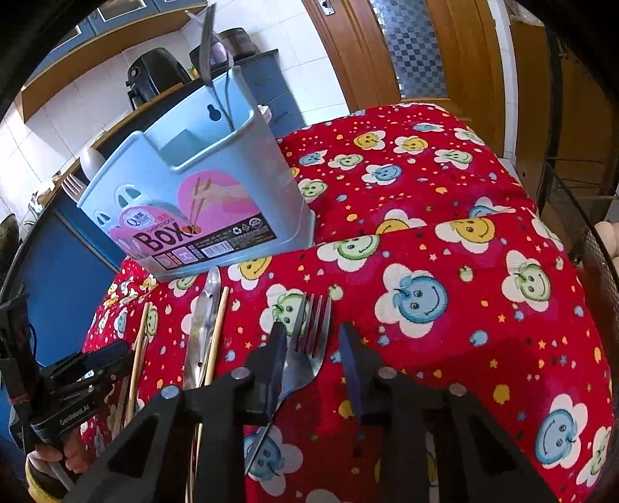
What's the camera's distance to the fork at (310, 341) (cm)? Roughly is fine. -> ~13 centimeters
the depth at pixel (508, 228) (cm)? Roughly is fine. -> ~11 centimeters
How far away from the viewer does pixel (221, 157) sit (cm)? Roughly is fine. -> ~11 centimeters
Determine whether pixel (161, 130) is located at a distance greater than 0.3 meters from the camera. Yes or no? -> no
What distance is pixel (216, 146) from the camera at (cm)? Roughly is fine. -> ~11 centimeters
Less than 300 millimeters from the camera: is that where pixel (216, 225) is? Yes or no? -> yes
